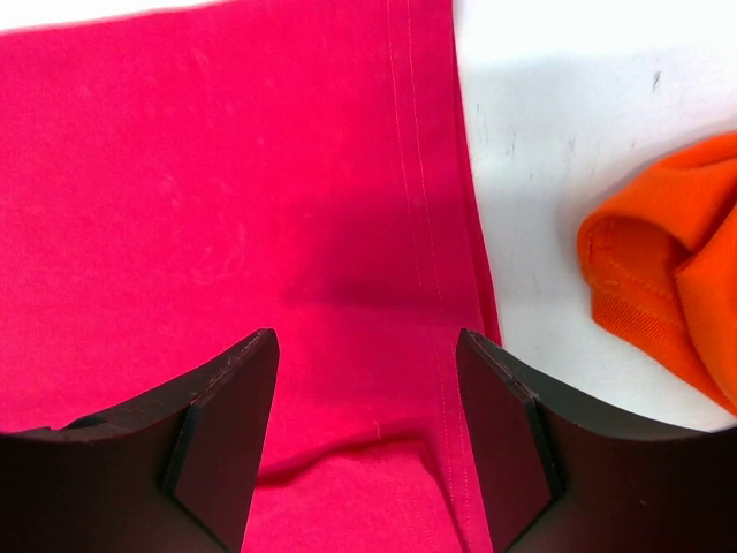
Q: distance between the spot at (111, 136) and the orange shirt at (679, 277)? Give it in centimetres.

About 21.1cm.

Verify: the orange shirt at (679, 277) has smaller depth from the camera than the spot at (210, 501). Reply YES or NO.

NO

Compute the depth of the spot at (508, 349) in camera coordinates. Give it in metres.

I'd estimate 0.191m.

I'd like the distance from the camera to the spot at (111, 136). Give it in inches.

It's about 6.9in away.

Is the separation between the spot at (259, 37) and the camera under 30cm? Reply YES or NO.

YES

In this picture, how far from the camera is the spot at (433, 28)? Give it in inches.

The depth is 6.3in.

